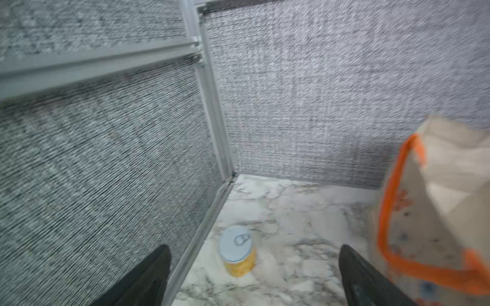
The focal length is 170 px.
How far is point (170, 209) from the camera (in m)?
0.422
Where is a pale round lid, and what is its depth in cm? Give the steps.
Position in the image: (235, 240)
Endpoints: (219, 243), (252, 243)
Apparent size = 252 − 219 = 33 px
Physical size ≈ 6.9 cm
Depth = focal length × physical size ÷ apparent size = 170 × 6.9 ÷ 33 = 35.5 cm
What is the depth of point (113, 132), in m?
0.298
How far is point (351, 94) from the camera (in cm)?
42.4
